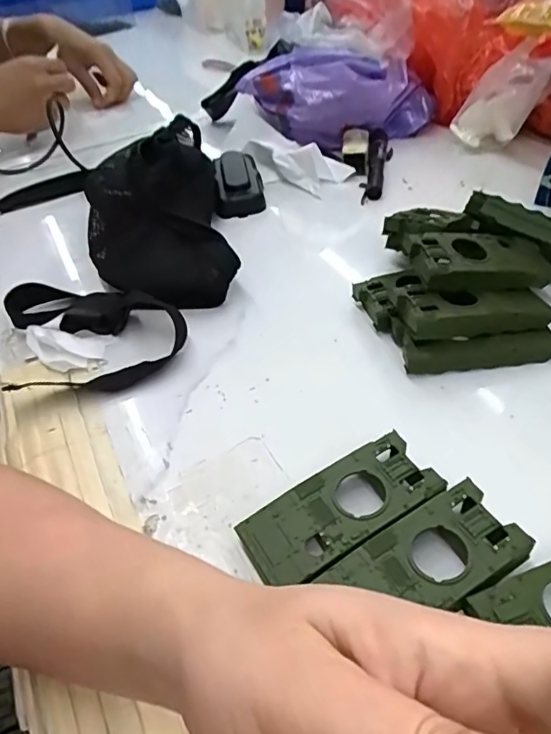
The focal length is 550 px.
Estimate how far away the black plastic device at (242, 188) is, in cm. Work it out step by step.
Opposite edges: (239, 151), (239, 217)
Physical size ~ 7.0 cm
Size in pixels = 217 - 151 = 66 px
Depth = focal length * physical size / size in pixels = 550 * 7.0 / 66 = 58.3 cm
